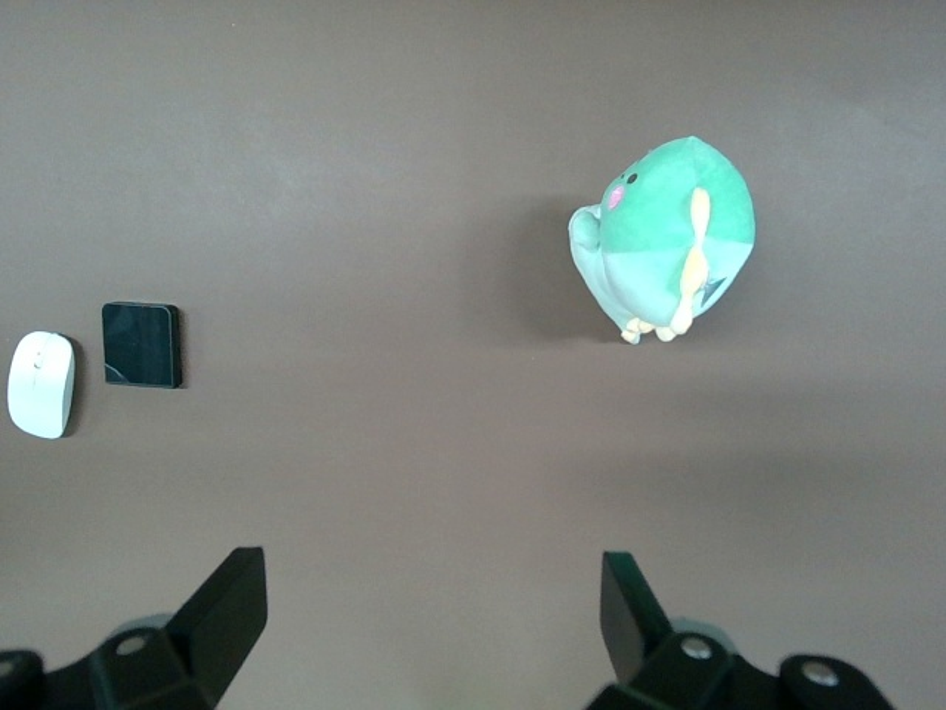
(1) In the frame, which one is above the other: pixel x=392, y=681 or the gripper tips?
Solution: The gripper tips
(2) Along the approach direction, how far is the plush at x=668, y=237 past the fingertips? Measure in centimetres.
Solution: 21.9 cm
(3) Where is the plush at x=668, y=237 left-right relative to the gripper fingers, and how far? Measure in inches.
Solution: Right by 5.4 in
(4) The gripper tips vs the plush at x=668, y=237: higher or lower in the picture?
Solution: Lower
